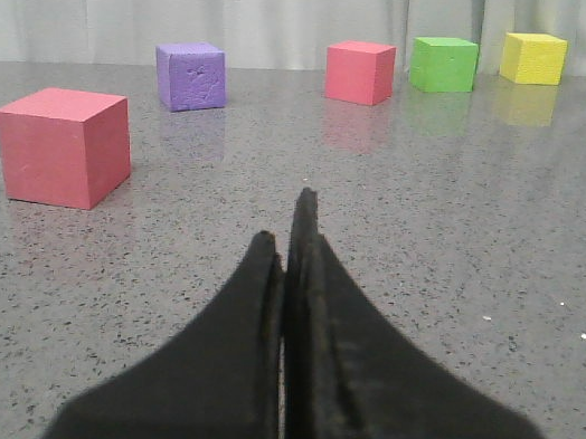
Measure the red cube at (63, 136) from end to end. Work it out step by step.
Physical size ≈ 8.2 cm
Edge pixels: (63, 89), (63, 204)
Apparent size = 204 - 89 = 115 px
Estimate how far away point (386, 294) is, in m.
0.282
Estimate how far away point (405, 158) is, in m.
0.467
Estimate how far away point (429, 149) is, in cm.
49.1
